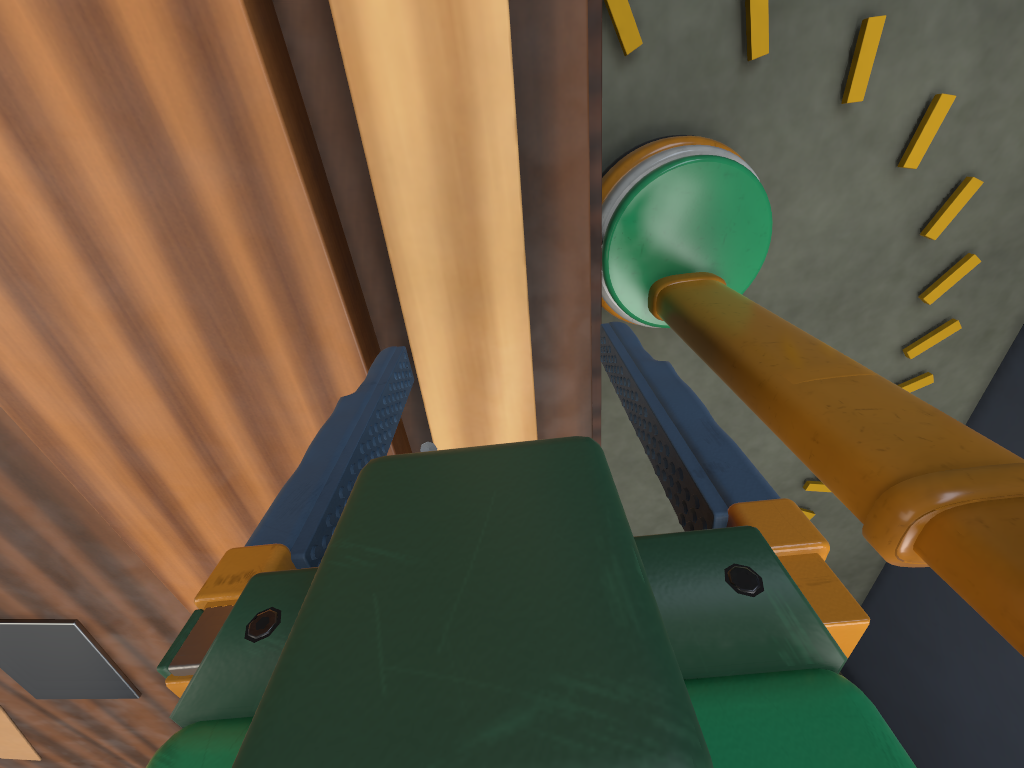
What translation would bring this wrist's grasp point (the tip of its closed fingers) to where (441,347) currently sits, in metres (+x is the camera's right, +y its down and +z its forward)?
(-0.043, -0.011, 0.094)

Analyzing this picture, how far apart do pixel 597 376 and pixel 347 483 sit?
352 millimetres

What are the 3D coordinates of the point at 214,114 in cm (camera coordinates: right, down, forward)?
(-14.2, -12.8, 18.9)

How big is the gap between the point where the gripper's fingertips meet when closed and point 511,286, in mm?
88

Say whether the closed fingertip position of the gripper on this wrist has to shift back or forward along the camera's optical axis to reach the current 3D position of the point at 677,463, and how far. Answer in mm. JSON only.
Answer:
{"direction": "back", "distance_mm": 75}

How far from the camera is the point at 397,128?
0.657 feet

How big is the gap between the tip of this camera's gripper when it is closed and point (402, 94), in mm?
139

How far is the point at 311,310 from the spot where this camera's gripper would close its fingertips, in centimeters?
14.1

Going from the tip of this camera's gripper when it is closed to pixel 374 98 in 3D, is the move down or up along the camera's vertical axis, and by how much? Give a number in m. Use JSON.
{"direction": "up", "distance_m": 0.126}

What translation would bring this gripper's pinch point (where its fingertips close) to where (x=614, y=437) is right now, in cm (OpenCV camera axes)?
(34.7, 19.3, 116.2)

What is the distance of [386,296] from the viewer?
27.2cm

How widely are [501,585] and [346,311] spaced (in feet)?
0.779

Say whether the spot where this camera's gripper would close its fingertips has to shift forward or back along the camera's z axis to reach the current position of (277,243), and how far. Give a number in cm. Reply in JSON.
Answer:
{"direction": "forward", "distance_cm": 5.1}

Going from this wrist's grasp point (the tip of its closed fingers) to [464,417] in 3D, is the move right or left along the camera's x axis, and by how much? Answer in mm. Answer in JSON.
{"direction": "left", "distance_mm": 32}

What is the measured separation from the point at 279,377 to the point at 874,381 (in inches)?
23.89

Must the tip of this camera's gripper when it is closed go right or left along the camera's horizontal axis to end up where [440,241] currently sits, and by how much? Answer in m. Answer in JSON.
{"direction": "left", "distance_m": 0.038}

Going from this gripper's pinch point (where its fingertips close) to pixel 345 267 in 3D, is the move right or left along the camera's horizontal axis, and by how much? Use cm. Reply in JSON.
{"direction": "left", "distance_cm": 10.0}

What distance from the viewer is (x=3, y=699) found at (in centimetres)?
53.2

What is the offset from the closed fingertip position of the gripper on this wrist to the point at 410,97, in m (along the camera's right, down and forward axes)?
(-0.046, -0.127, 0.026)

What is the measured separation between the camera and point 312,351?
253 millimetres
